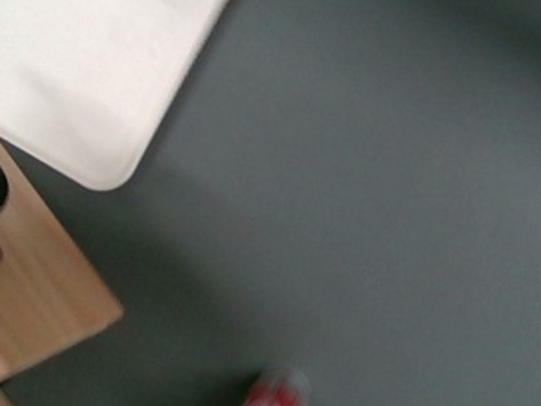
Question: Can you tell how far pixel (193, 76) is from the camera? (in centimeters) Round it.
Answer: It's roughly 62 centimeters from the lens.

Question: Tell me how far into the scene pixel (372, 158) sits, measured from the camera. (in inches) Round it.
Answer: It's 24 inches away.

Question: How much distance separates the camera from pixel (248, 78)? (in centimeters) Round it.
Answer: It's roughly 61 centimeters from the lens.

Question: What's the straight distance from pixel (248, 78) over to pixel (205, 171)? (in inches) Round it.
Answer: About 4 inches.

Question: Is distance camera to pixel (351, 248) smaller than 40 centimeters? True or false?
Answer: False.

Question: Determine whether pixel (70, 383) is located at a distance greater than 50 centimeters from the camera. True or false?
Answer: True.

